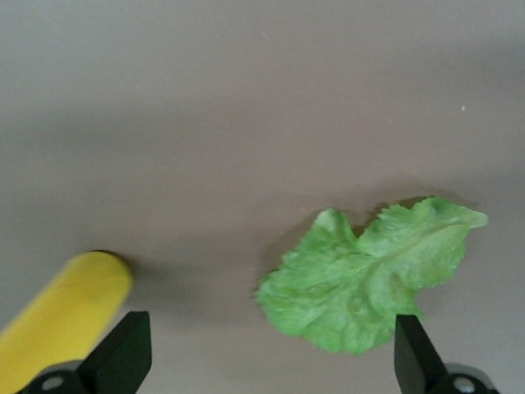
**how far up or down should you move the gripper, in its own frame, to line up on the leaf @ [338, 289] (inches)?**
Down by 1.5 inches

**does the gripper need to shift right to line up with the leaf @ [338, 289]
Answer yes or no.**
Yes

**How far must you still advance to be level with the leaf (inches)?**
5.1 inches

